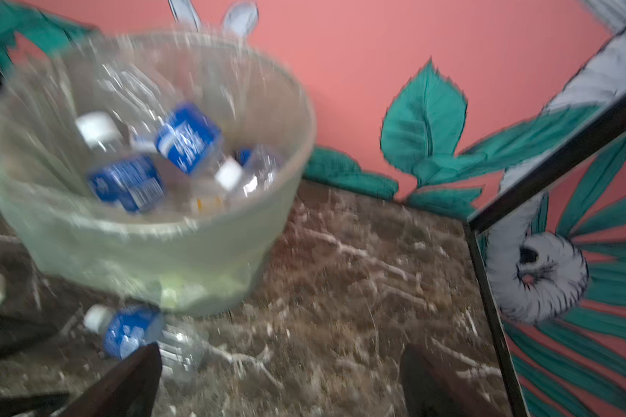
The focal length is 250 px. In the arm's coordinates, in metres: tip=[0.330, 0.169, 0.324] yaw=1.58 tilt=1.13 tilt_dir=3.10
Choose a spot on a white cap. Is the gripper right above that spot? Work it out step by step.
White cap: at (96, 125)
Going straight down, the gripper lands at: (251, 407)
Offset right in the image ≈ -0.189 m
Offset up in the image ≈ 0.224 m
Image right, in the arm's axes = (cos(yaw), sin(yaw)) = (cos(1.58), sin(1.58)) = (-0.009, 1.000)
Image up, in the arm's axes = (-sin(yaw), cos(yaw)) = (-1.000, -0.009)
Move = offset right * image right + offset up * image up = -0.189 * (-0.009, 1.000) + 0.224 * (-1.000, -0.009) = (-0.222, -0.191) m
Goal = tip + move = (0.330, 0.169) + (-0.222, -0.191) = (0.108, -0.022) m
Length of the move = sqrt((-0.222)^2 + (-0.191)^2) = 0.293 m
Lined up (within 0.02 m)? 0.293 >= 0.02, so no
